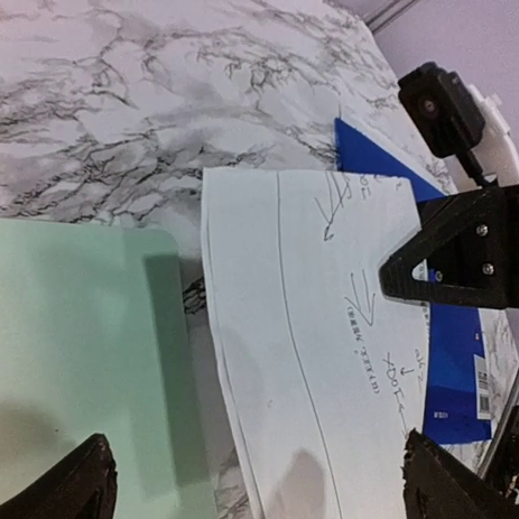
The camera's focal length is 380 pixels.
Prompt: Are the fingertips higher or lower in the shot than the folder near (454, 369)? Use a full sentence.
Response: In the shot, the fingertips appear lower than the folder near (454, 369).

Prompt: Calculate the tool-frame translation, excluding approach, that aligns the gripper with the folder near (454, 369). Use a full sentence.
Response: The in-plane displacement from the gripper axis to the folder near (454, 369) amounts to 0.188 metres right and 0.142 metres down.

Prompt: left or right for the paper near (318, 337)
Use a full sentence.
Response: Aligning the TCP with the paper near (318, 337) requires a shift to the right.

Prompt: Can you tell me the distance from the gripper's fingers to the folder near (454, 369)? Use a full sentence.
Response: Distance from the claw tips to the folder near (454, 369) is estimated at 0.304 metres.

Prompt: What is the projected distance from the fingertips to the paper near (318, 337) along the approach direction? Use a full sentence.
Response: The forward distance from the fingertips along the gripper's pointing direction to the paper near (318, 337) is 0.059 metres.

